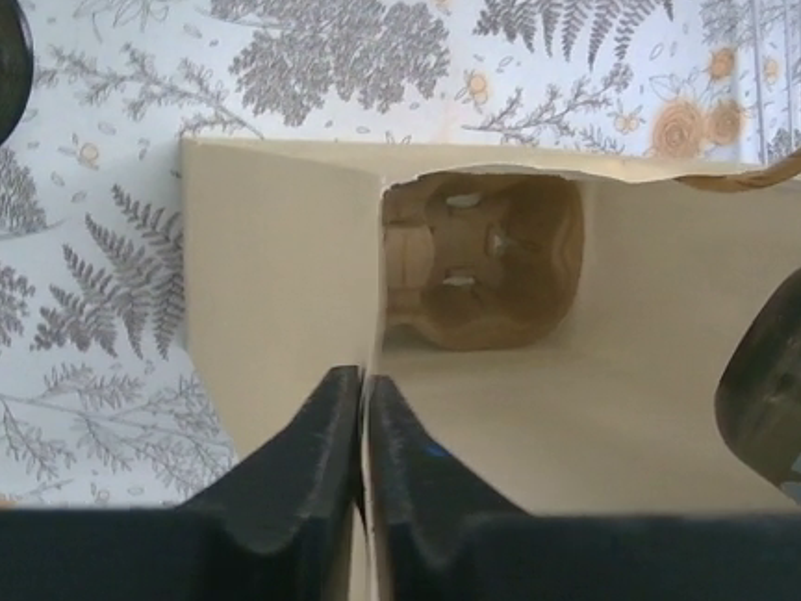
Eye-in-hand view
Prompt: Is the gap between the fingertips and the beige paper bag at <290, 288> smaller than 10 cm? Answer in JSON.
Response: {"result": true}

